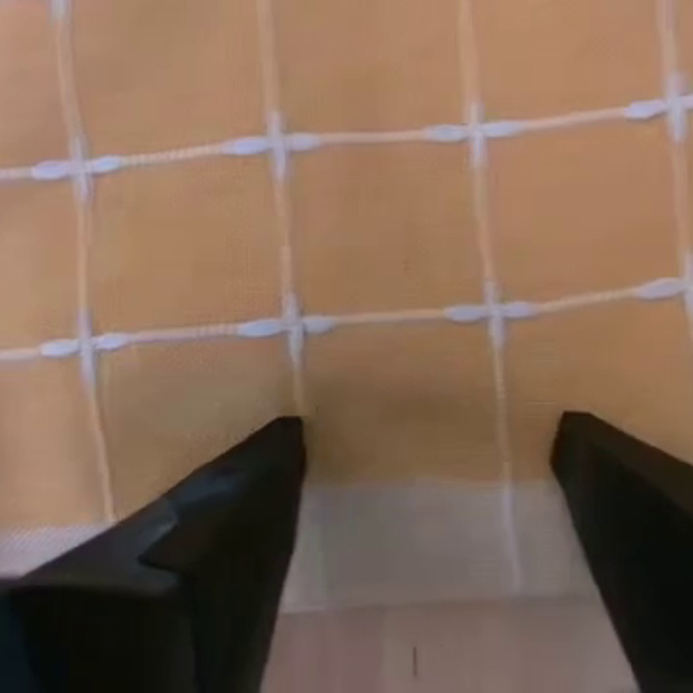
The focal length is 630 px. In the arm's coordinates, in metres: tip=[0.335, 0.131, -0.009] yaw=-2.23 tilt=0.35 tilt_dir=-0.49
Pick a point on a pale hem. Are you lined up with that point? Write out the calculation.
Pale hem: pixel (416, 520)
Spot straight below the gripper: (434, 454)
Offset right in the image ≈ -0.002 m
Offset up in the image ≈ -0.012 m
Image right, in the arm's axes = (cos(yaw), sin(yaw)) = (cos(-2.23), sin(-2.23)) = (-0.612, -0.790)
Image up, in the arm's axes = (-sin(yaw), cos(yaw)) = (0.790, -0.612)
Move = offset right × image right + offset up × image up = -0.002 × (-0.612, -0.790) + (-0.012) × (0.790, -0.612) = (-0.008, 0.009) m
Goal = tip + move = (0.335, 0.131) + (-0.008, 0.009) = (0.327, 0.140) m
Distance to move = √((-0.008)² + 0.009²) = 0.012 m
Lined up (within 0.02 m)? 0.012 < 0.02, so yes
